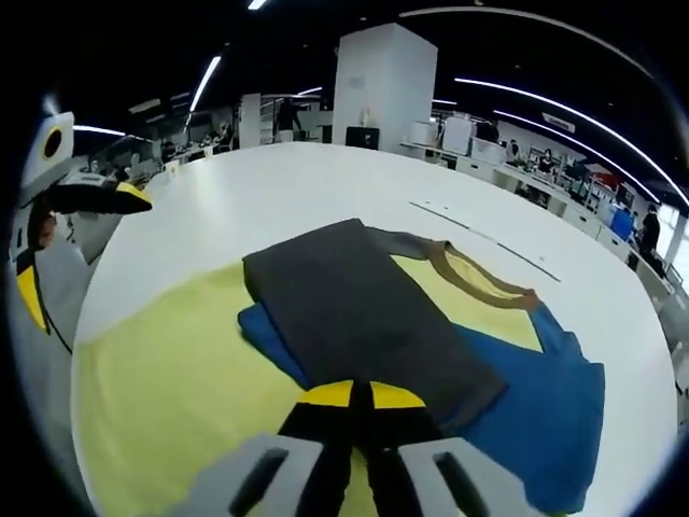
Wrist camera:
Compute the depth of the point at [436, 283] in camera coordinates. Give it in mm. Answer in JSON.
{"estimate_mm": 204}

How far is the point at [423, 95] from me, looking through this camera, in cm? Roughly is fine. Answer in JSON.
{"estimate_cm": 224}

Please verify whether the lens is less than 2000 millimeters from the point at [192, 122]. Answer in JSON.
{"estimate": false}

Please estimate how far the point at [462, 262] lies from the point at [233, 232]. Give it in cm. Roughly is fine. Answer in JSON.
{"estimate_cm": 29}

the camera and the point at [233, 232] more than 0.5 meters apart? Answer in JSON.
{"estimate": false}

